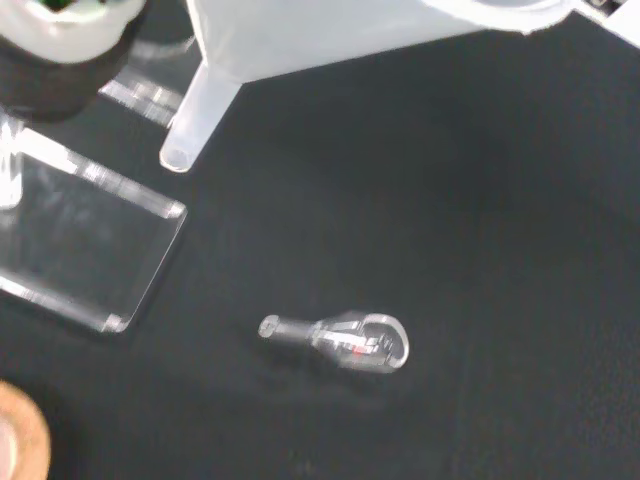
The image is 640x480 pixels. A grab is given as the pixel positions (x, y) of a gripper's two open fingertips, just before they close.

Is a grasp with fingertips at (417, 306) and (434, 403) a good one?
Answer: No

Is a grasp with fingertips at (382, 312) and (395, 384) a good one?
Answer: Yes

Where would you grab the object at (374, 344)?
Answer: [[378, 301], [393, 396]]

